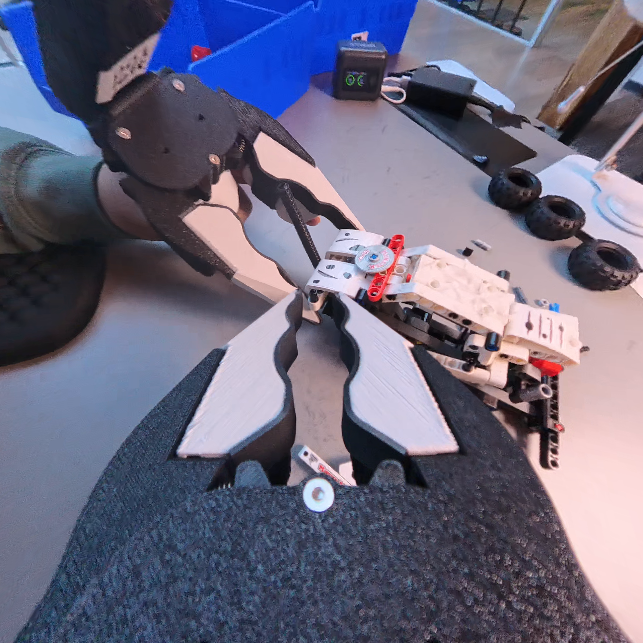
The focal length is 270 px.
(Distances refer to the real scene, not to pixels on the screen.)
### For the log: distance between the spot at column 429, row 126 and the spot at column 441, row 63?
44.8 in

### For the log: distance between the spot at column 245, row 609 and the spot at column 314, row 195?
7.6 in

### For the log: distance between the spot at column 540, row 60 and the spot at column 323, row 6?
144.8 in

